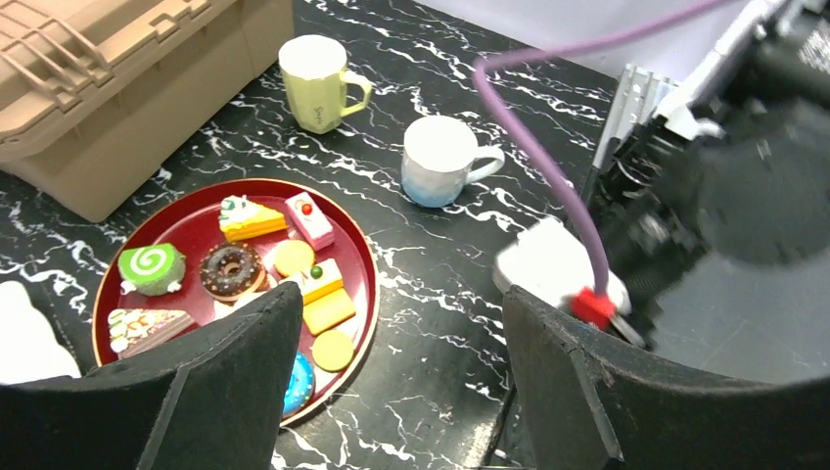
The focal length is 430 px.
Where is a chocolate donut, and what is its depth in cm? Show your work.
Position in the image: (232, 271)
Endpoints: (202, 284), (258, 256)
Span in pixels = √((258 - 202)² + (284 - 256)²) = 63 px
Actual span ≈ 6.5 cm
Distance from the camera = focal length · actual span / span in pixels = 430 · 6.5 / 63 = 44.4 cm
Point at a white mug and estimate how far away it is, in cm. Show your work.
Position in the image: (441, 151)
Endpoints: (401, 184), (474, 133)
Span in pixels = √((474 - 401)² + (184 - 133)²) = 89 px
Actual span ≈ 11.1 cm
Distance from the camera = focal length · actual span / span in pixels = 430 · 11.1 / 89 = 53.6 cm
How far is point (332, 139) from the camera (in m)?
0.612
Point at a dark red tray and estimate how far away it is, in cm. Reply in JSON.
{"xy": [182, 224], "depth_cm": 52.1}
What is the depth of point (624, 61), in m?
0.750
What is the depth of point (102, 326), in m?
0.435
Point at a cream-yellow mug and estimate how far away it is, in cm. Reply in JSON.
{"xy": [318, 77], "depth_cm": 51.3}
